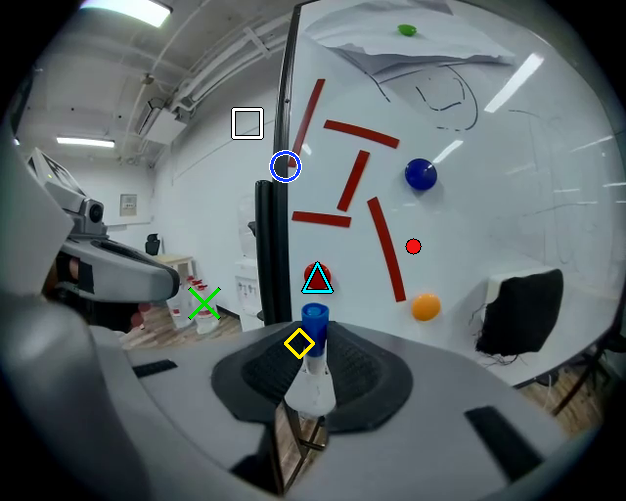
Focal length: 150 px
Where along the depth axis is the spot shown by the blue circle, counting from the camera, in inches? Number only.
6
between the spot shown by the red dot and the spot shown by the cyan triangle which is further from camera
spot shown by the cyan triangle
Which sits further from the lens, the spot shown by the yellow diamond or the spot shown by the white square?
spot shown by the white square
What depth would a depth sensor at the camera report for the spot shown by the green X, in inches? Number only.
57
